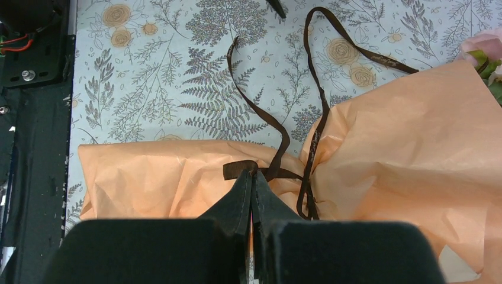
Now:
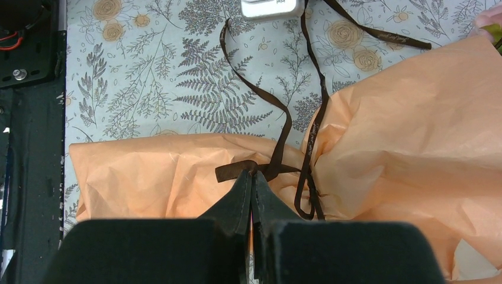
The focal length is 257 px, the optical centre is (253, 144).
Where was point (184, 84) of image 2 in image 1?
[189, 92]
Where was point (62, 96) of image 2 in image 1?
[69, 98]
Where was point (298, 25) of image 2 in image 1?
[300, 40]
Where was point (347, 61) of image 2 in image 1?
[344, 77]
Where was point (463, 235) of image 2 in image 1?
[447, 242]
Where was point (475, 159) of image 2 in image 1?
[457, 172]
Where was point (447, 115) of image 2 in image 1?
[434, 131]
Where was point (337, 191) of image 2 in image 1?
[333, 198]
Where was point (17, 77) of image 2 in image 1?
[25, 78]
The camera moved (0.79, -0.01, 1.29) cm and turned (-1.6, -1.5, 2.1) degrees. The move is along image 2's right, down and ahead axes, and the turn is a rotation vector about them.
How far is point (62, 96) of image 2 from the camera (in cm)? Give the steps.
Same point in image 1: (69, 98)
Lens distortion: small
Corrected for the turn = (69, 98) rotated by (1.6, 1.5, -2.1) degrees = (76, 98)
Disparity in x = 76 - 62 = 14 px
Pixels from centre = 76 - 253 = -177 px
Depth = (focal length · move right - pixels from centre · move ahead) / disparity = (257 · 0.79 - (-177) · 1.29) / 14 = (203.03 - (-228.33)) / 14 = 431.36 / 14 = 30.8 cm
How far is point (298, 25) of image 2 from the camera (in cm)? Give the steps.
Same point in image 1: (300, 40)
Lens distortion: small
Corrected for the turn = (300, 40) rotated by (1.6, 1.5, -2.1) degrees = (304, 29)
Disparity in x = 304 - 298 = 6 px, too small to triangulate
Depth by eye ≈ 30.0 cm
